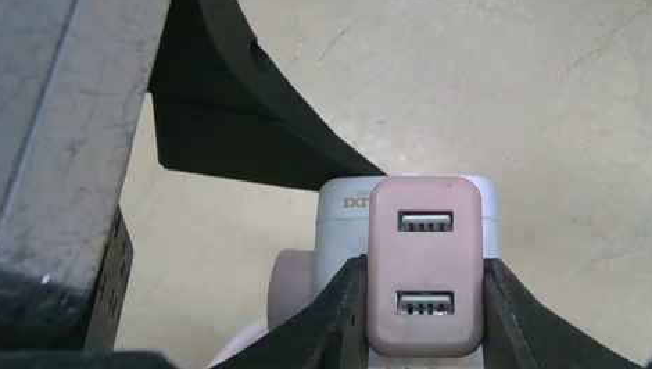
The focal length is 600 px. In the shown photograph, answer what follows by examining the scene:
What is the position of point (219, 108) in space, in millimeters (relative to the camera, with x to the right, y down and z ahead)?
(-26, -20, 161)

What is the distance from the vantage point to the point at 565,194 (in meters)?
0.296

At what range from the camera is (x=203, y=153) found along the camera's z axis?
190mm

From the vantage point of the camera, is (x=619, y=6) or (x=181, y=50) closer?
(x=181, y=50)

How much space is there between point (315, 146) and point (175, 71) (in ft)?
0.151

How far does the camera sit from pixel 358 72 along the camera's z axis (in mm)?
349

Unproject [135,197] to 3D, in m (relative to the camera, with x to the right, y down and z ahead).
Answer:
(-0.117, 0.008, 0.405)

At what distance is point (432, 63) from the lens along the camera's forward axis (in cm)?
33.1

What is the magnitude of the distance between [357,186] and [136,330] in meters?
0.257

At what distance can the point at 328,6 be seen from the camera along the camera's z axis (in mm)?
361

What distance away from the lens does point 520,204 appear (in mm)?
305

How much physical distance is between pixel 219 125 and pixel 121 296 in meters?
0.052

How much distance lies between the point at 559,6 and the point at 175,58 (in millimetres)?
236

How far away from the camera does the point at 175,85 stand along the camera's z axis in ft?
0.502

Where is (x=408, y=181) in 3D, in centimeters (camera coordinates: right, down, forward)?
(1.9, -0.1, 13.9)

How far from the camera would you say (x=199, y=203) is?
1.265 ft

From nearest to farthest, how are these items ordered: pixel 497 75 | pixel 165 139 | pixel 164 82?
1. pixel 164 82
2. pixel 165 139
3. pixel 497 75

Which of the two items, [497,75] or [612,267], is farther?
[497,75]

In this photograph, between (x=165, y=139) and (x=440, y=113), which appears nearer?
(x=165, y=139)

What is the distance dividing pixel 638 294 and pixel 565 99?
0.106m

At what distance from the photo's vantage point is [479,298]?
12.7 centimetres

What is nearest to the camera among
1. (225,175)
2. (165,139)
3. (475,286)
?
(475,286)

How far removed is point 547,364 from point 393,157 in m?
0.264
